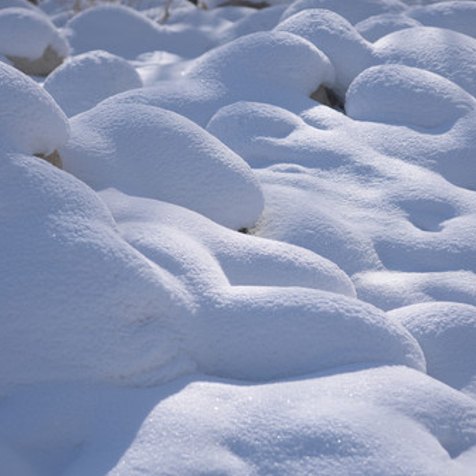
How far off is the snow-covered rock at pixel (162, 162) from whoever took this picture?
8.0 feet
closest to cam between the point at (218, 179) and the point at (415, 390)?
the point at (415, 390)
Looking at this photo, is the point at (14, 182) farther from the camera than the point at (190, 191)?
no
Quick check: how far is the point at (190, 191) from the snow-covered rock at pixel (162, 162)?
0.3 feet
